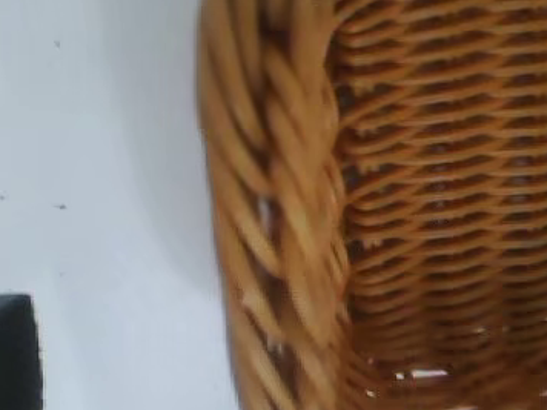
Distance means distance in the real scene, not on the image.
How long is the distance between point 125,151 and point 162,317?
48 mm

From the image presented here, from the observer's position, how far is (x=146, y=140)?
19.3cm

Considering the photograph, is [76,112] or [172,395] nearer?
[76,112]

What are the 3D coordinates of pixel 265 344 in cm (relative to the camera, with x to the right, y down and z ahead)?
(-0.1, 2.0, 11.3)

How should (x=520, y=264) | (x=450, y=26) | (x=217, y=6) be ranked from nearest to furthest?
(x=217, y=6) → (x=450, y=26) → (x=520, y=264)

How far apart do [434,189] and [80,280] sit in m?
0.092

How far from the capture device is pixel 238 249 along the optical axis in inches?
4.17

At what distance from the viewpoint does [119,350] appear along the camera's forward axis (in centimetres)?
21.6

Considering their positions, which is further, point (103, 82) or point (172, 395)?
point (172, 395)

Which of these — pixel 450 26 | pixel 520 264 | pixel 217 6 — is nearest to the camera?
pixel 217 6

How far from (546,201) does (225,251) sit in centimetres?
12.5

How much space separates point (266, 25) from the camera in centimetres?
9.4

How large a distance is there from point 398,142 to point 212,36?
0.332 feet

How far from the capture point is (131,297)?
209 mm

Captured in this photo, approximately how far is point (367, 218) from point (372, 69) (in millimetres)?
38

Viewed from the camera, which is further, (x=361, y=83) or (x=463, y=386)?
(x=463, y=386)

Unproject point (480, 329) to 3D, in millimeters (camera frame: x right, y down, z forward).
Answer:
(58, 35, 220)

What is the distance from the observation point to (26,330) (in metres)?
0.122

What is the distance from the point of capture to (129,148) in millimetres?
192

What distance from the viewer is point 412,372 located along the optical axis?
0.728ft

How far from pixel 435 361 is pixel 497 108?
7.5 centimetres

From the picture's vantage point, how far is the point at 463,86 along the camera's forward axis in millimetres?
184

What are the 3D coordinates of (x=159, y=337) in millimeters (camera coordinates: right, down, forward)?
(-31, 36, 217)
